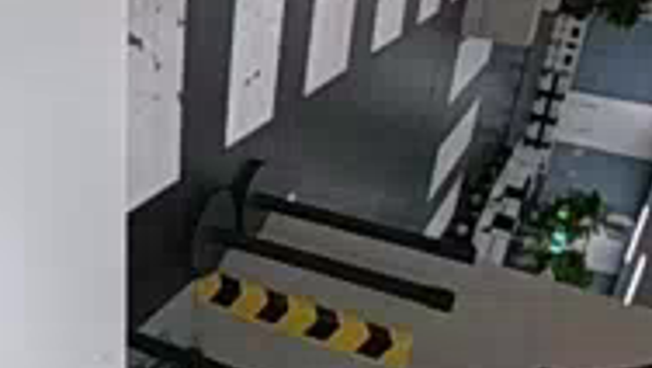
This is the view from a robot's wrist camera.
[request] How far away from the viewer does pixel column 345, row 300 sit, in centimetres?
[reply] The camera is separated from pixel column 345, row 300 by 279.2 cm.
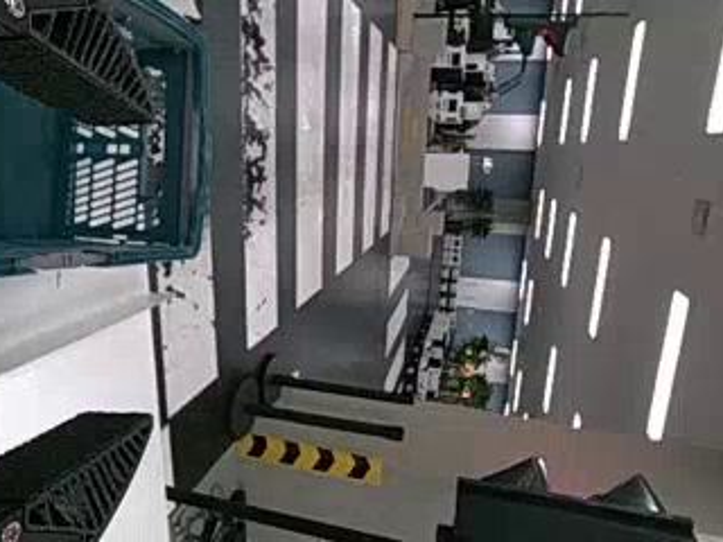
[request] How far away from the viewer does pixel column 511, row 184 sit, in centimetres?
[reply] The camera is separated from pixel column 511, row 184 by 1502.4 cm.
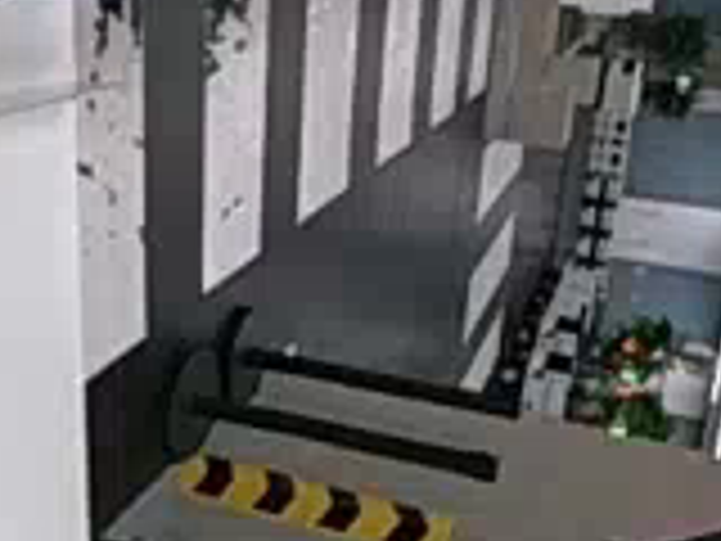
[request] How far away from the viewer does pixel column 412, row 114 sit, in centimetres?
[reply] The camera is separated from pixel column 412, row 114 by 471.6 cm.
